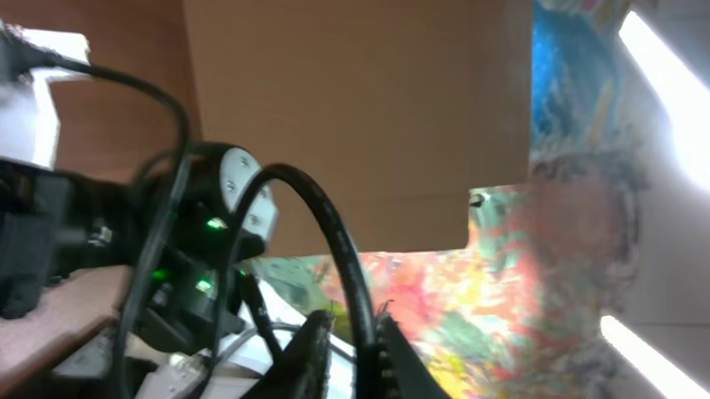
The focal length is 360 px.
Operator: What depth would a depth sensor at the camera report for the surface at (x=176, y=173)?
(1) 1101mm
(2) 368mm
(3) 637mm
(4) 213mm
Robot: 4
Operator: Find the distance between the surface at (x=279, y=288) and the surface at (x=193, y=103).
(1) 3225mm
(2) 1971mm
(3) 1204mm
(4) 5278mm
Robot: 2
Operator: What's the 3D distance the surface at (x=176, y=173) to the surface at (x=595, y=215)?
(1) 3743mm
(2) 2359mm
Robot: 2
